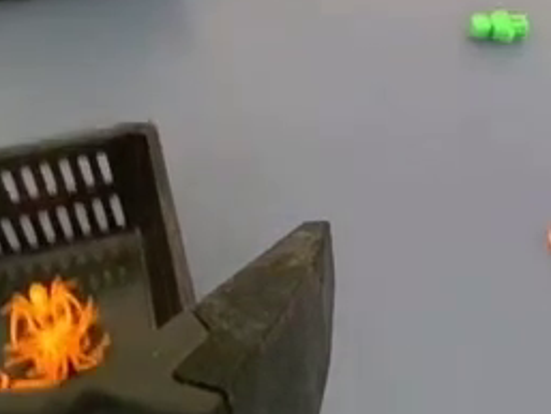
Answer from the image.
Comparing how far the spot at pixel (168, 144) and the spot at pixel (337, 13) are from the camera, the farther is the spot at pixel (337, 13).
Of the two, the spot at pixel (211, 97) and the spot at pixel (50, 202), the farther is the spot at pixel (211, 97).
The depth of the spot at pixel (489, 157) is 33.4 cm.
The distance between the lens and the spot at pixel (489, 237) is 30.7 cm.
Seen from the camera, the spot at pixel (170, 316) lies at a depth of 27.0 cm.
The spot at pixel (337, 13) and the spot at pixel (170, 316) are 21.5 cm apart.
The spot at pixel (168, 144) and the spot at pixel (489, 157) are 15.7 cm apart.
